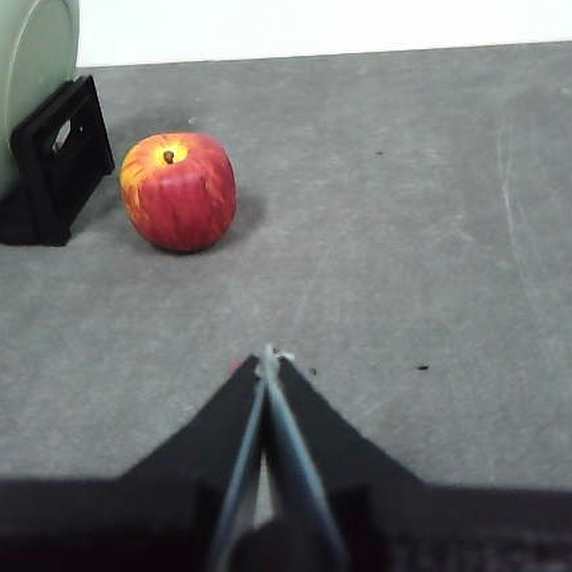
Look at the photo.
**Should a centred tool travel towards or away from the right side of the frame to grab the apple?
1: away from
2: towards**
1: away from

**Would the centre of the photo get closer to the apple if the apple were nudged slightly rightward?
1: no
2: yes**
2: yes

